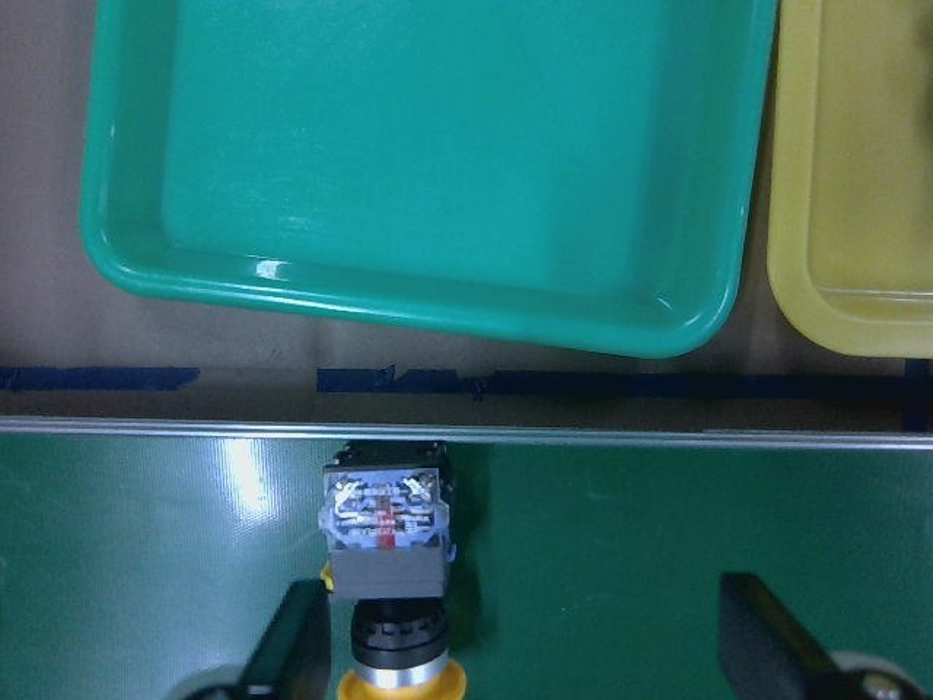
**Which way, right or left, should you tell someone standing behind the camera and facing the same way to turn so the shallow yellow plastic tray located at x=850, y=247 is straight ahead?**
right

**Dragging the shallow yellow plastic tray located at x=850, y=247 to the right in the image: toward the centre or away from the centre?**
away from the centre

